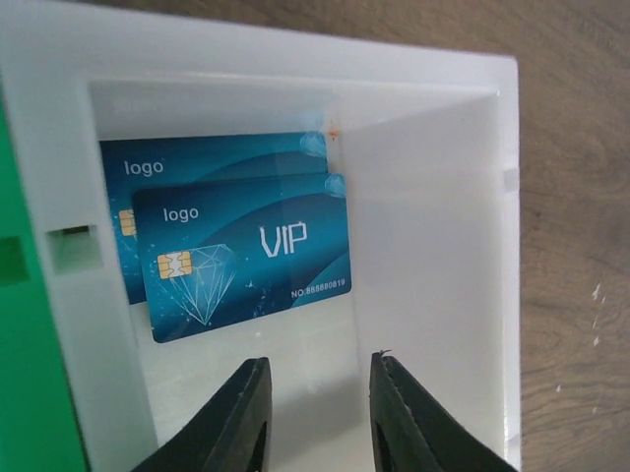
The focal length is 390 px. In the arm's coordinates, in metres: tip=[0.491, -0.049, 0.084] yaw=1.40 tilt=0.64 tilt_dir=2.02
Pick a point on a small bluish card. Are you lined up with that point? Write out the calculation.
Small bluish card: at (234, 251)
Where the gripper would land, going straight down: (237, 318)
Offset right in the image ≈ -0.001 m
Offset up in the image ≈ 0.026 m
Image right, in the arm's axes = (cos(yaw), sin(yaw)) = (cos(1.40), sin(1.40)) = (0.170, 0.985)
Image up, in the arm's axes = (-sin(yaw), cos(yaw)) = (-0.985, 0.170)
Move = offset right × image right + offset up × image up = -0.001 × (0.170, 0.985) + 0.026 × (-0.985, 0.170) = (-0.026, 0.003) m
Target = tip + move = (0.491, -0.049) + (-0.026, 0.003) = (0.465, -0.046) m
Distance to move = √((-0.026)² + 0.003²) = 0.026 m
Lined up (within 0.02 m)? 0.026 ≥ 0.02, so no
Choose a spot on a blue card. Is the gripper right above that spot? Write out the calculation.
Blue card: at (136, 164)
Where the gripper would land, going straight down: (237, 318)
Offset right in the image ≈ -0.034 m
Offset up in the image ≈ 0.057 m
Image right, in the arm's axes = (cos(yaw), sin(yaw)) = (cos(1.40), sin(1.40)) = (0.170, 0.985)
Image up, in the arm's axes = (-sin(yaw), cos(yaw)) = (-0.985, 0.170)
Move = offset right × image right + offset up × image up = -0.034 × (0.170, 0.985) + 0.057 × (-0.985, 0.170) = (-0.062, -0.024) m
Target = tip + move = (0.491, -0.049) + (-0.062, -0.024) = (0.429, -0.073) m
Distance to move = √((-0.062)² + (-0.024)²) = 0.066 m
Lined up (within 0.02 m)? 0.066 ≥ 0.02, so no
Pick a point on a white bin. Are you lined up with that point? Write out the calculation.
White bin: at (420, 120)
Where the gripper would land, going straight down: (237, 318)
Offset right in the image ≈ 0.050 m
Offset up in the image ≈ 0.071 m
Image right, in the arm's axes = (cos(yaw), sin(yaw)) = (cos(1.40), sin(1.40)) = (0.170, 0.985)
Image up, in the arm's axes = (-sin(yaw), cos(yaw)) = (-0.985, 0.170)
Move = offset right × image right + offset up × image up = 0.050 × (0.170, 0.985) + 0.071 × (-0.985, 0.170) = (-0.061, 0.061) m
Target = tip + move = (0.491, -0.049) + (-0.061, 0.061) = (0.430, 0.012) m
Distance to move = √((-0.061)² + 0.061²) = 0.086 m
Lined up (within 0.02 m)? 0.086 ≥ 0.02, so no
